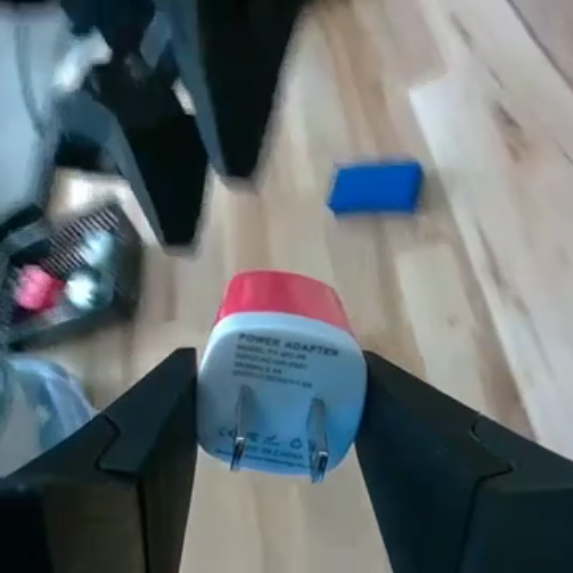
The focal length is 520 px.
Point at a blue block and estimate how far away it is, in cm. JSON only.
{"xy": [376, 188], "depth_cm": 35.7}
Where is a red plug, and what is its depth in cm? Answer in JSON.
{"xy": [38, 285], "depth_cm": 48.2}
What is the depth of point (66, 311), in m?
0.477
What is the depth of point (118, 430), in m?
0.070
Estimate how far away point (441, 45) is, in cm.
40.4
